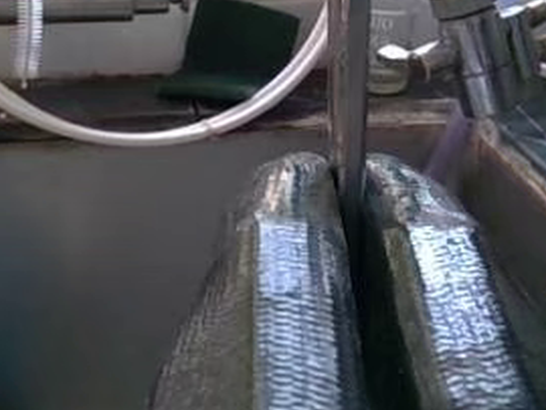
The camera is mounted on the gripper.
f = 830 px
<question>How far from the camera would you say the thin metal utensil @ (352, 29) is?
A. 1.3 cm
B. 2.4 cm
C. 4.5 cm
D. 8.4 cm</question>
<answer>D</answer>
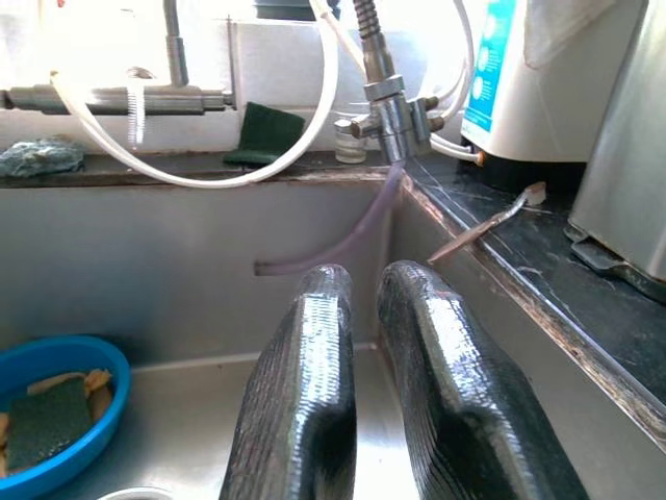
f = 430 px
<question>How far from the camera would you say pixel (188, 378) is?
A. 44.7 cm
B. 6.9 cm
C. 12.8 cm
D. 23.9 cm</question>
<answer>A</answer>
